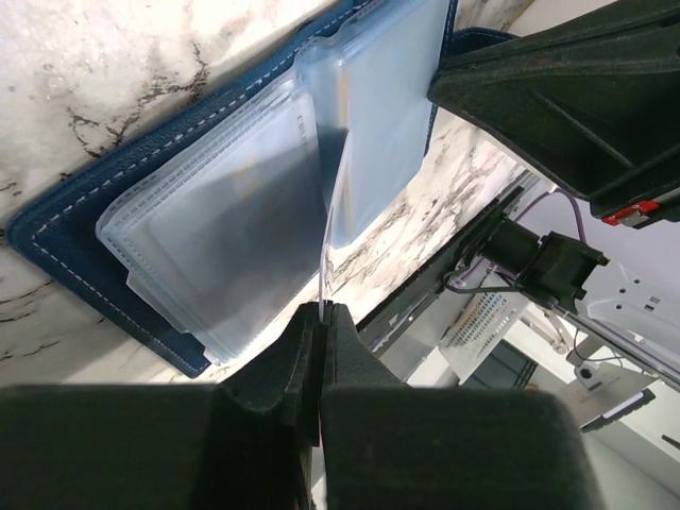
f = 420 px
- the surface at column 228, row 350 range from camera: 15.5 cm
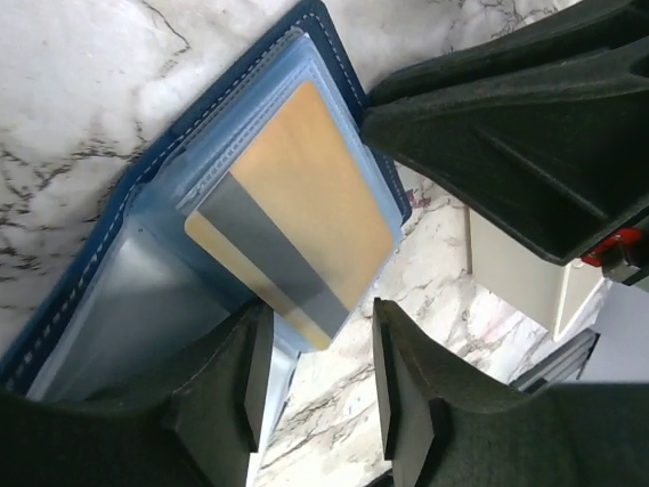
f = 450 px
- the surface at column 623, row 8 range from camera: 12.0 cm
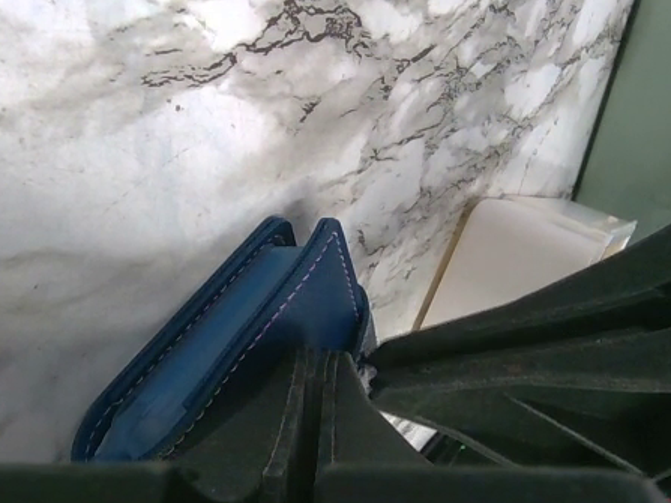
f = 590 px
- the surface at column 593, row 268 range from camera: 15.9 cm
